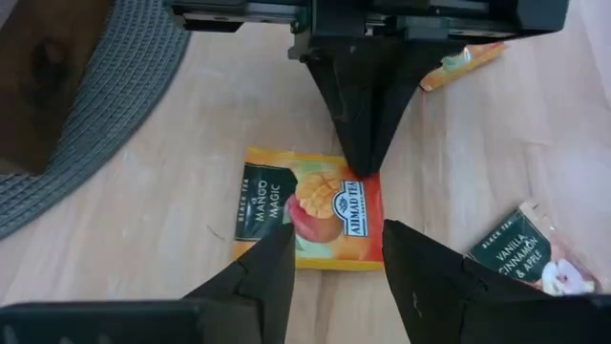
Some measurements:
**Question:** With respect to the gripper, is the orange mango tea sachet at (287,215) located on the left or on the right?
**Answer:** My answer: left.

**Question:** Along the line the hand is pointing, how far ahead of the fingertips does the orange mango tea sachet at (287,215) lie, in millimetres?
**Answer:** Still 45 millimetres.

